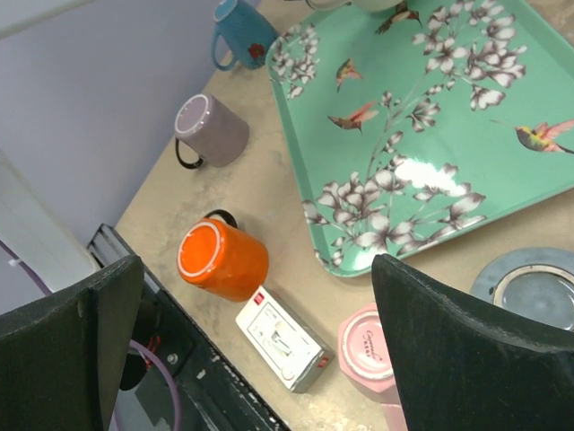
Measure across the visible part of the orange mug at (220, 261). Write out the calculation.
Real size: about 8.6 cm
Edges: (198, 285), (247, 234)
Size in the image = sqrt((247 - 198)^2 + (285 - 234)^2) = 71 px
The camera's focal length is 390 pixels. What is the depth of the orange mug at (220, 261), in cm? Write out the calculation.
Distance = focal length * real size / size in the image = 390 * 8.6 / 71 = 47.2 cm
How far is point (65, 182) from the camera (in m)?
0.709
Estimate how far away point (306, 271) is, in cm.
46.5
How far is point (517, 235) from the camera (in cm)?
34.7
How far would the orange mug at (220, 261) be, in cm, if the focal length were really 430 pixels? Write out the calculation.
Distance = focal length * real size / size in the image = 430 * 8.6 / 71 = 52.1 cm
